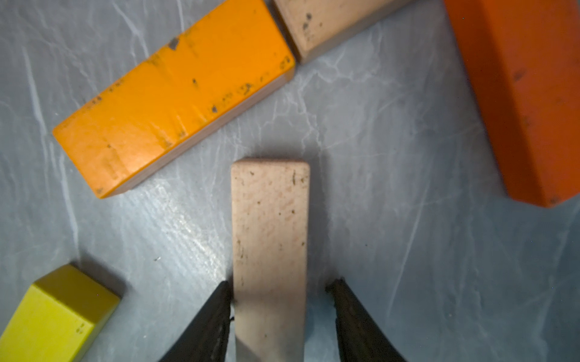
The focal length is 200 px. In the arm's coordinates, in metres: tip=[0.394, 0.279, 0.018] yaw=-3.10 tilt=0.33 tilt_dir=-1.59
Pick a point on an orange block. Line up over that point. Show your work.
Orange block: pixel (518, 38)
Where the gripper would land: (285, 292)
Offset right in the image ≈ 0.077 m
Offset up in the image ≈ 0.097 m
Image right, in the arm's axes = (cos(yaw), sin(yaw)) = (cos(-3.10), sin(-3.10)) = (-0.999, -0.042)
Image up, in the arm's axes = (-sin(yaw), cos(yaw)) = (0.042, -0.999)
Move = offset right * image right + offset up * image up = 0.077 * (-0.999, -0.042) + 0.097 * (0.042, -0.999) = (-0.073, -0.100) m
Goal = tip + move = (0.394, 0.279) + (-0.073, -0.100) = (0.321, 0.179) m
Length of the move = sqrt((-0.073)^2 + (-0.100)^2) = 0.124 m
Lined up to begin with (within 0.02 m)? 0.124 >= 0.02, so no
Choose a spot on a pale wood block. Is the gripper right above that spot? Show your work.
Pale wood block: pixel (270, 184)
Where the gripper would land: (285, 292)
Offset right in the image ≈ -0.006 m
Offset up in the image ≈ 0.050 m
Image right, in the arm's axes = (cos(yaw), sin(yaw)) = (cos(-3.10), sin(-3.10)) = (-0.999, -0.042)
Image up, in the arm's axes = (-sin(yaw), cos(yaw)) = (0.042, -0.999)
Move = offset right * image right + offset up * image up = -0.006 * (-0.999, -0.042) + 0.050 * (0.042, -0.999) = (0.008, -0.050) m
Goal = tip + move = (0.394, 0.279) + (0.008, -0.050) = (0.402, 0.229) m
Length of the move = sqrt(0.008^2 + (-0.050)^2) = 0.051 m
Lined up (within 0.02 m)? 0.051 >= 0.02, so no
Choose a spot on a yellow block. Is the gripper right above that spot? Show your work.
Yellow block: pixel (228, 62)
Where the gripper would land: (285, 292)
Offset right in the image ≈ -0.020 m
Offset up in the image ≈ 0.089 m
Image right, in the arm's axes = (cos(yaw), sin(yaw)) = (cos(-3.10), sin(-3.10)) = (-0.999, -0.042)
Image up, in the arm's axes = (-sin(yaw), cos(yaw)) = (0.042, -0.999)
Move = offset right * image right + offset up * image up = -0.020 * (-0.999, -0.042) + 0.089 * (0.042, -0.999) = (0.024, -0.088) m
Goal = tip + move = (0.394, 0.279) + (0.024, -0.088) = (0.418, 0.191) m
Length of the move = sqrt(0.024^2 + (-0.088)^2) = 0.091 m
Lined up (within 0.02 m)? 0.091 >= 0.02, so no
